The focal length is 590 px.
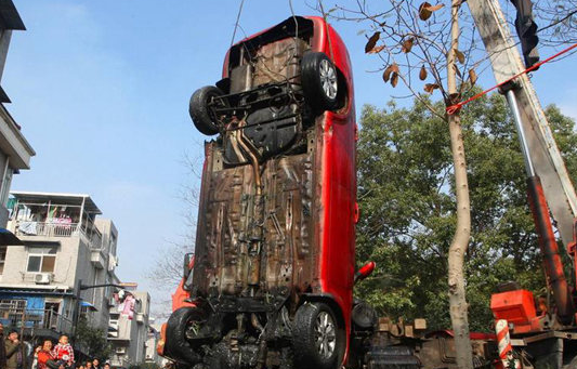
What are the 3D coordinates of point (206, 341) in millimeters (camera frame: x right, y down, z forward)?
(-1007, 1915, 7168)

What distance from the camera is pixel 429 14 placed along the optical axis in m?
6.83

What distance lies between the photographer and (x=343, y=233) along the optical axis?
302 inches

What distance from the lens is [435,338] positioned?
9.77 m

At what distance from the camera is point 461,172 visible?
720cm

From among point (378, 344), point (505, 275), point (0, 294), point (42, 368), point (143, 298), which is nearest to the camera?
point (378, 344)

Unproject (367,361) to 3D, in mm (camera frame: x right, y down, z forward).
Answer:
(1067, 2419, 8163)

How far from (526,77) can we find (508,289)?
3764mm

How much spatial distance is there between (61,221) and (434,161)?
30.0 m

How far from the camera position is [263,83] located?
28.7 feet

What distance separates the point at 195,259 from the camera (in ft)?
26.7

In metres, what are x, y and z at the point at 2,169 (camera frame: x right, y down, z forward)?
(-10.68, -0.57, 21.47)

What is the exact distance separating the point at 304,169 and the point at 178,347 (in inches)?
107

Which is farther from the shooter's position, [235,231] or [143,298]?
[143,298]

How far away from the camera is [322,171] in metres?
7.51

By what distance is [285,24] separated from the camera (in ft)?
29.7

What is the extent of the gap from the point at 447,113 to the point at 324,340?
3158 mm

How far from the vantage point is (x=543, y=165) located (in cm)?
1066

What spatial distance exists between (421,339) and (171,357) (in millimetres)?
4465

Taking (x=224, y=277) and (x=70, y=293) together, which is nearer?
(x=224, y=277)

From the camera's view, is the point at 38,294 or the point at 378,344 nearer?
the point at 378,344

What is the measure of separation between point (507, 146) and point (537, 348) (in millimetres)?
13821

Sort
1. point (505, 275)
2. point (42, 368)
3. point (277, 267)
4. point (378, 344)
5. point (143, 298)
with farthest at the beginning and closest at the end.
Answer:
point (143, 298) → point (505, 275) → point (42, 368) → point (378, 344) → point (277, 267)
